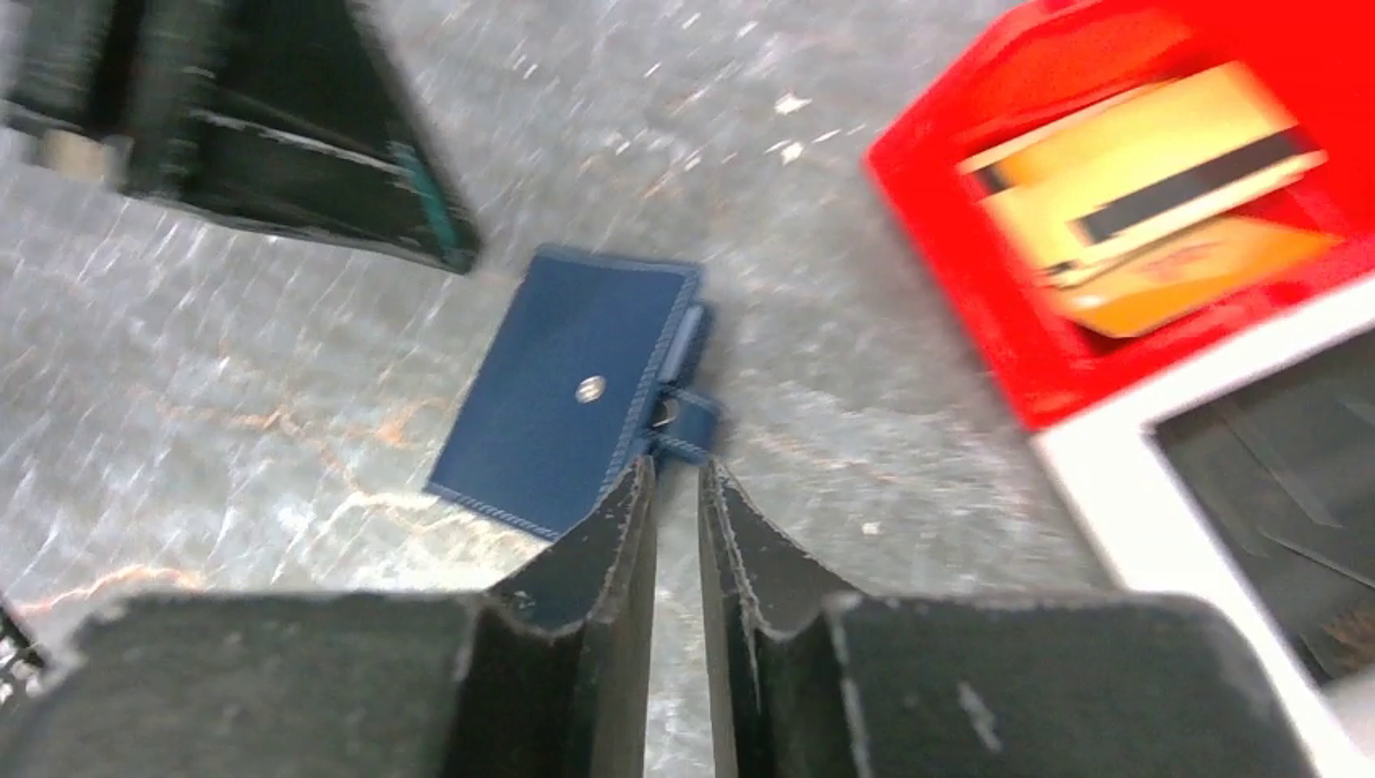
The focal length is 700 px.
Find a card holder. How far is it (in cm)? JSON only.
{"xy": [579, 404], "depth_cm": 23.8}
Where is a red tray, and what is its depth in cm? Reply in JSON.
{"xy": [1067, 52], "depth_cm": 24.0}
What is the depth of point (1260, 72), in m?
0.27
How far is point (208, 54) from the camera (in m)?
0.15
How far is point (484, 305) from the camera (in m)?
0.28
